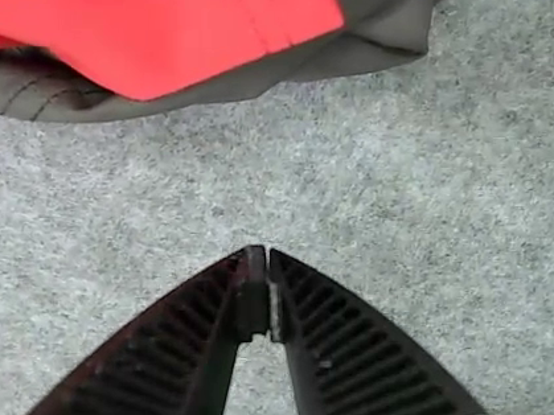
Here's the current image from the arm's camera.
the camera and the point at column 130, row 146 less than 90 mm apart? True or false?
false
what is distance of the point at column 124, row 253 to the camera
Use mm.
About 227 mm from the camera.
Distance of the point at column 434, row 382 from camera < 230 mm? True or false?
true
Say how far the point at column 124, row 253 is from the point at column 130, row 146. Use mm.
About 43 mm, straight-line.
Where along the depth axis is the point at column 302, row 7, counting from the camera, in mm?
It's about 119 mm away.
